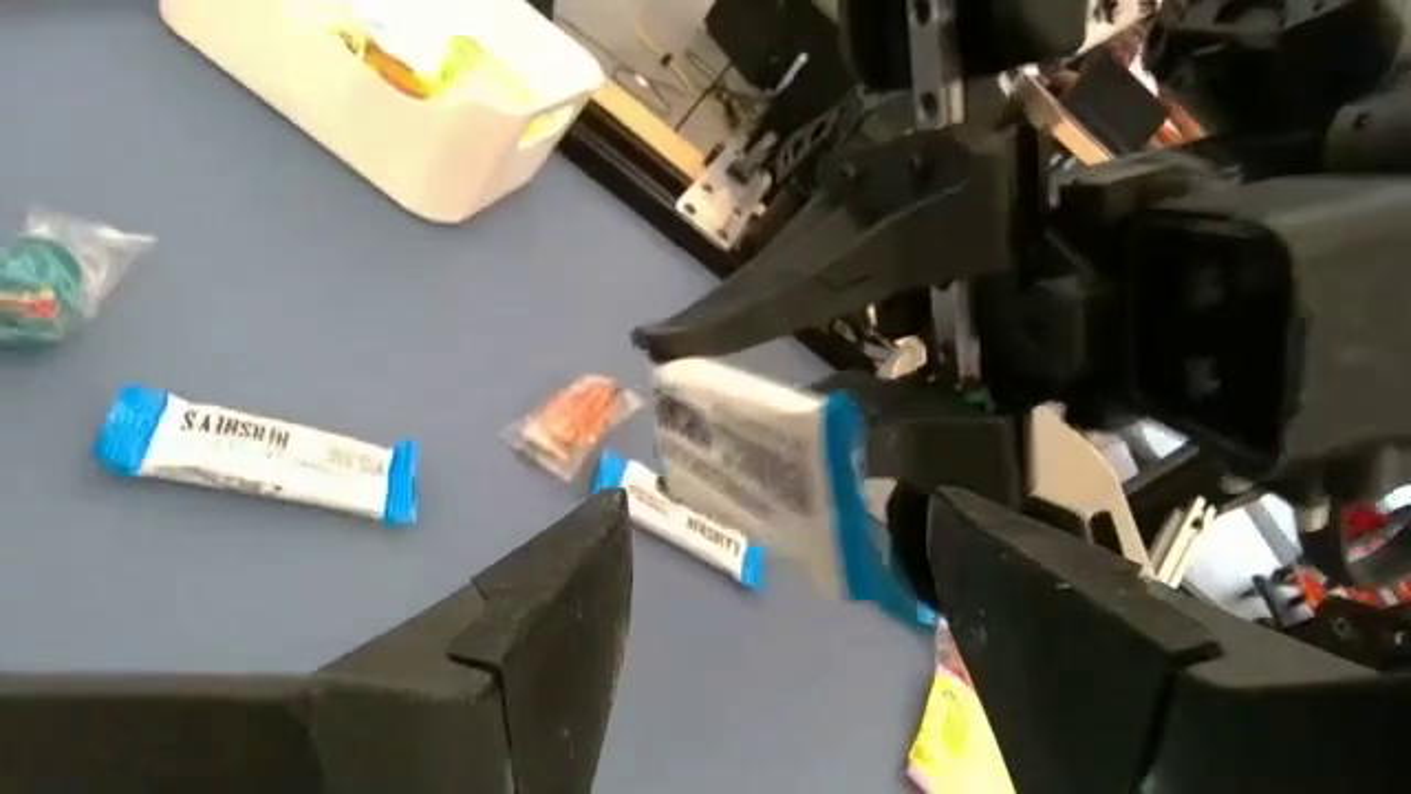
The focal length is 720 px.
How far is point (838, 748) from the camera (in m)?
0.32
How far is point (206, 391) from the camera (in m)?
0.25
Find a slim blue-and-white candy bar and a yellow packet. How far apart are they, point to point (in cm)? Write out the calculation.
Slim blue-and-white candy bar: pixel (173, 440), depth ≈ 21.9 cm
Yellow packet: pixel (953, 759), depth ≈ 34.2 cm
Offset in the image plane ≈ 32.6 cm
Depth offset = 34.2 - 21.9 = 12.3 cm
Straight-line distance = √(offset in the image plane² + depth offset²) = √(32.6² + 12.3²) = 34.8 cm
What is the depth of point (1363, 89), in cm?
17.6
